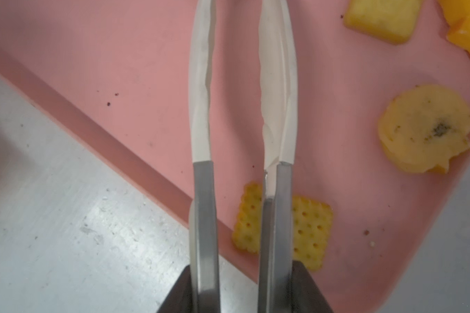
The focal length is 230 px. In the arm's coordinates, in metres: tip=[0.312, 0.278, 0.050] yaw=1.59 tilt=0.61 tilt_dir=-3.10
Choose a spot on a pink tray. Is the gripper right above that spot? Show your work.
Pink tray: pixel (81, 33)
Where the gripper would land: (235, 258)
Error right in the image ≈ -0.094 m
Error up in the image ≈ 0.118 m
Image right, in the arm's axes = (cos(yaw), sin(yaw)) = (cos(1.59), sin(1.59)) = (-0.019, 1.000)
Image up, in the arm's axes = (-sin(yaw), cos(yaw)) = (-1.000, -0.019)
Move = error right × image right + error up × image up = -0.094 × (-0.019, 1.000) + 0.118 × (-1.000, -0.019) = (-0.116, -0.096) m
New position = tip + move = (0.312, 0.278) + (-0.116, -0.096) = (0.196, 0.182) m
Distance to move = √((-0.116)² + (-0.096)²) = 0.151 m
Lined up (within 0.02 m)? 0.151 ≥ 0.02, so no
